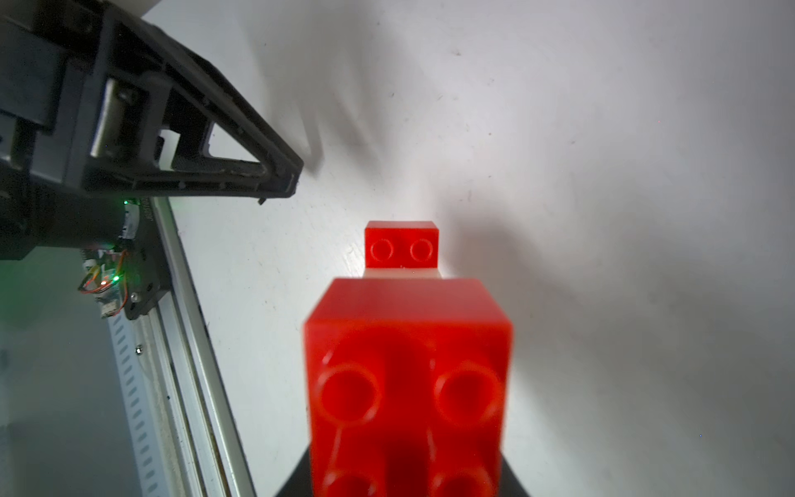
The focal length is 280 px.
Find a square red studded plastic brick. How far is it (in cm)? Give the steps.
Position in the image: (401, 244)
Edge pixels: (365, 244), (438, 244)
Size in the image = 438 - 365 = 73 px
Actual size ~ 3.1 cm
Distance from the camera = focal length * actual size / size in the image = 280 * 3.1 / 73 = 11.9 cm
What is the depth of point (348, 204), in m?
0.192
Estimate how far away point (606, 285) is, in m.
0.132
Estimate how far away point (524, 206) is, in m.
0.148
